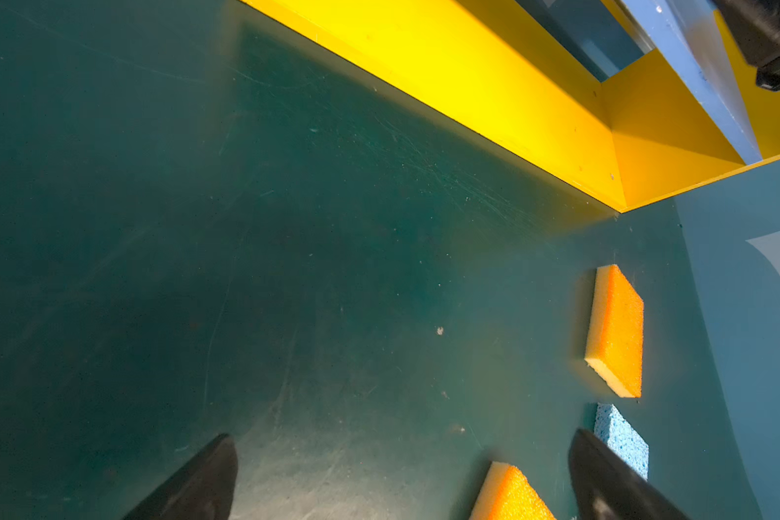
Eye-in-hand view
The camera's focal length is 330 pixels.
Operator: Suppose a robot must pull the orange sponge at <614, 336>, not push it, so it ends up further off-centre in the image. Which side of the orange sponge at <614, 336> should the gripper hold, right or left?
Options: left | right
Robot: right
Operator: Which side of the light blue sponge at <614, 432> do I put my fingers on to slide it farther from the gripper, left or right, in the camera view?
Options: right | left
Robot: left
